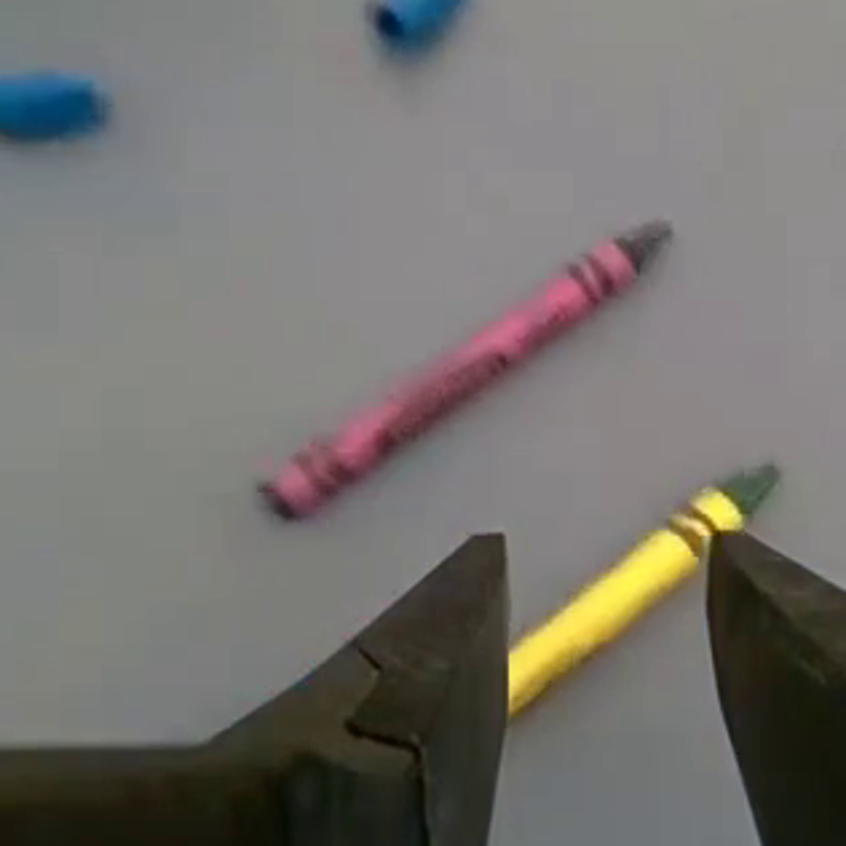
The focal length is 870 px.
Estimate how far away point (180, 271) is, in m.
0.165
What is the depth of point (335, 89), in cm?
17.8
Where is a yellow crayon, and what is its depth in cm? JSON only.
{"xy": [617, 595], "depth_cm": 15.0}
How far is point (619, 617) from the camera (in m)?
0.150
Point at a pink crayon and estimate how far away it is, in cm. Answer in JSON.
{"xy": [459, 373], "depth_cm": 15.7}
